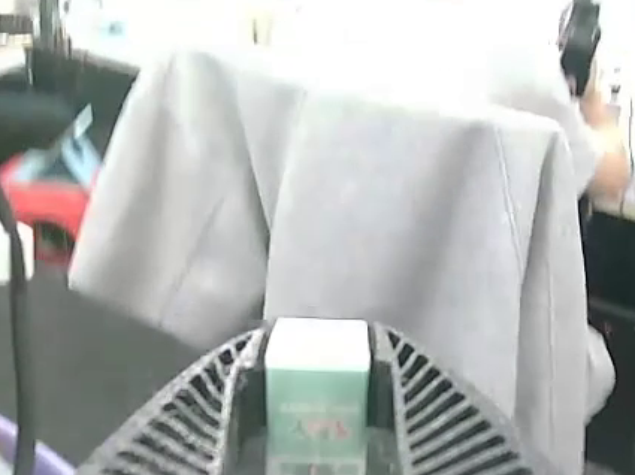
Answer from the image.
### Any idea how far the held stick @ <318, 451> is from pixel <522, 97>? Tell me briefly.
About 738 mm apart.

### Any idea how far pixel <81, 348> is from pixel <541, 333>? Tell me briefly.
About 474 mm apart.

### Any idea how far pixel <186, 226> is from pixel <314, 224>? Tell me briefly.
About 200 mm apart.

### Any idea how far pixel <616, 295> is from pixel <48, 14>? Tell me briefly.
About 2381 mm apart.

